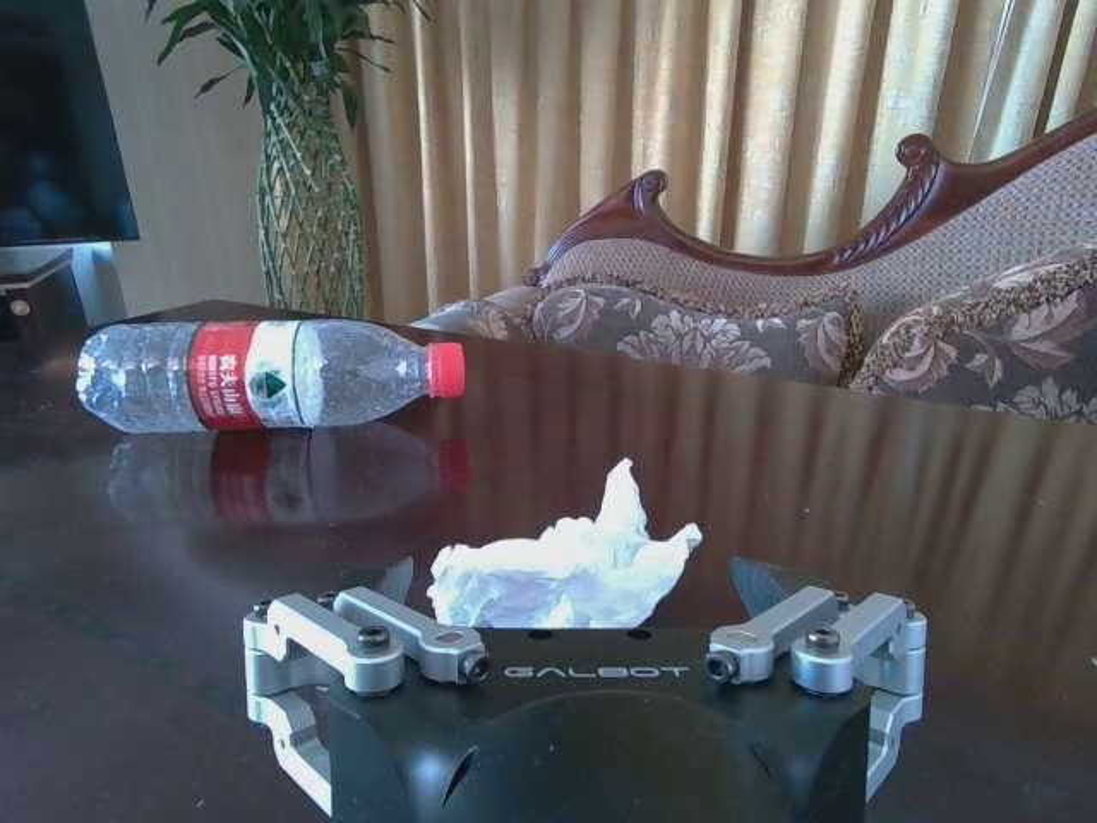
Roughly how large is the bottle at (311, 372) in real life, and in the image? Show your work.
Real span ~ 20.4 cm
Endpoints: (76, 380), (463, 368)
Apparent span = sqrt((463 - 76)**2 + (380 - 368)**2) = 387 px
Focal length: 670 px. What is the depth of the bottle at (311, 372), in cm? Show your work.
Depth = focal length * real span / apparent span = 670 * 20.4 / 387 = 35.3 cm
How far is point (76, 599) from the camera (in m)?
0.249
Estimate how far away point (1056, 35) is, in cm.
158.0
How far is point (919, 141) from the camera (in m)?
1.350
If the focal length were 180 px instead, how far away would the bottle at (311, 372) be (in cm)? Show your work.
Depth = focal length * real span / apparent span = 180 * 20.4 / 387 = 9.5 cm
